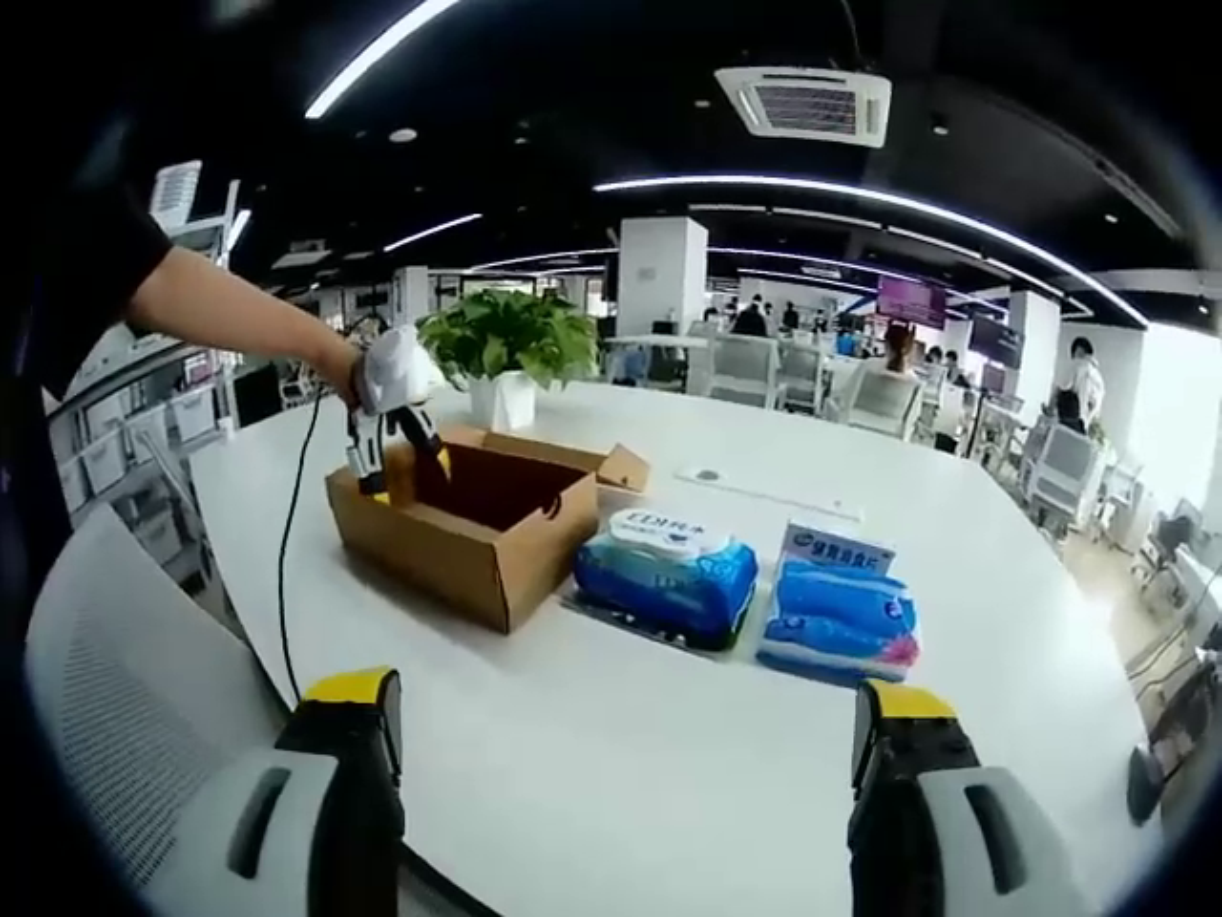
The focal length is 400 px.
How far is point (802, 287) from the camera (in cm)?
531.5
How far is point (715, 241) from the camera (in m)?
5.47
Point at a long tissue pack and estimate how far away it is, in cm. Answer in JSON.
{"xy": [680, 574], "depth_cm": 31.1}
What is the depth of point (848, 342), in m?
4.79
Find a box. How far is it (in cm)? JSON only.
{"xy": [531, 520], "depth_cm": 31.1}
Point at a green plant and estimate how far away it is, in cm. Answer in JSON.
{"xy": [499, 333], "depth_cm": 70.9}
